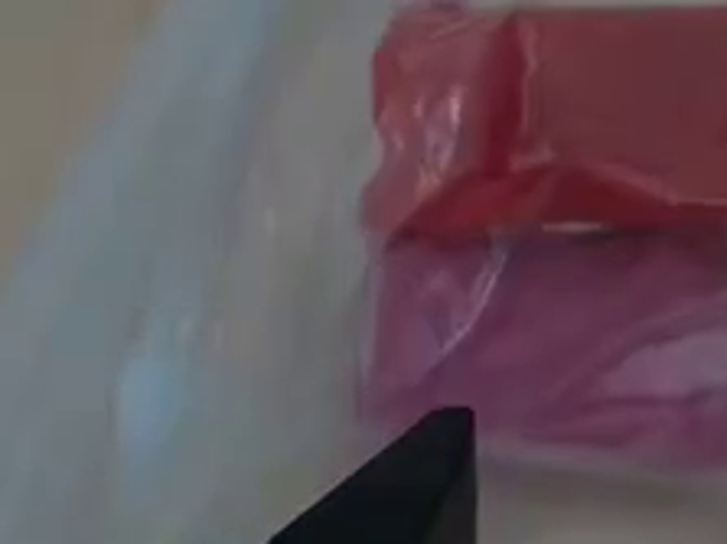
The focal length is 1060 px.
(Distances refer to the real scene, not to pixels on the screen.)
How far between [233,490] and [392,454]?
133 millimetres

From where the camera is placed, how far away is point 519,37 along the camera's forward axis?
0.17 m

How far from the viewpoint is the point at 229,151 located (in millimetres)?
252

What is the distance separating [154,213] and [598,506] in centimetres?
11.7

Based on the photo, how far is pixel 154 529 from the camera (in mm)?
216

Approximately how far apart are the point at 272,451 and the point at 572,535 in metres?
0.07

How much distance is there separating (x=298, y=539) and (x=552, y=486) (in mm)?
155

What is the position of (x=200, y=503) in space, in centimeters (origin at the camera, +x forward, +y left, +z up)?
(21.9, 3.2, -4.6)

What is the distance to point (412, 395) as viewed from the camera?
20.6cm

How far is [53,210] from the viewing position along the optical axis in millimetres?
244

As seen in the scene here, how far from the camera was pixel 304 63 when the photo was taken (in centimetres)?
26.3

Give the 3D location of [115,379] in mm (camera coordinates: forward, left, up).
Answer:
(229, 50, -22)

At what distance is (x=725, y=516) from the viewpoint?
22.1 centimetres

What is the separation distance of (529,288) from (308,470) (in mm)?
62

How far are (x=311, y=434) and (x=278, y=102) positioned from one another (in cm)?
8.2

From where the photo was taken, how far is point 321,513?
8.1cm

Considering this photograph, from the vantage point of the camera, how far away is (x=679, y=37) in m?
0.17

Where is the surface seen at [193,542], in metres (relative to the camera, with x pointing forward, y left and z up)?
(0.216, 0.032, -0.053)
